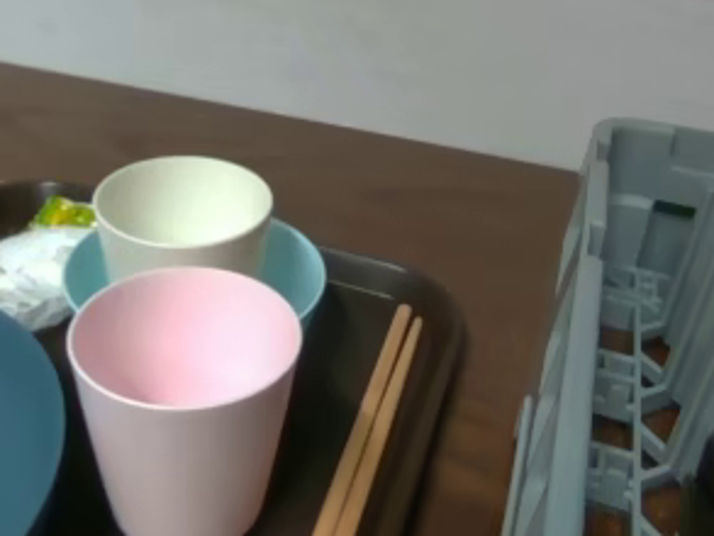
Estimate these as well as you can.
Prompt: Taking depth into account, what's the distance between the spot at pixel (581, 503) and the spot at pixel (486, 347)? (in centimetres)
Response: Approximately 22.1 cm.

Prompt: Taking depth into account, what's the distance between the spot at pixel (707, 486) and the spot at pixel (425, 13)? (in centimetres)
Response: Approximately 53.2 cm.

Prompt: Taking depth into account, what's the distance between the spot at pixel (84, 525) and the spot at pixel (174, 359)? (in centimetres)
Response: Approximately 7.0 cm.

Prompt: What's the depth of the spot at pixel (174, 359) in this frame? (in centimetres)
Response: Approximately 29.3 cm.

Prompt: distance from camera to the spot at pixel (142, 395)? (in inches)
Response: Approximately 11.4 in.

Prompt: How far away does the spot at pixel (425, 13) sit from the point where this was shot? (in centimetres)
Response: Approximately 58.4 cm.

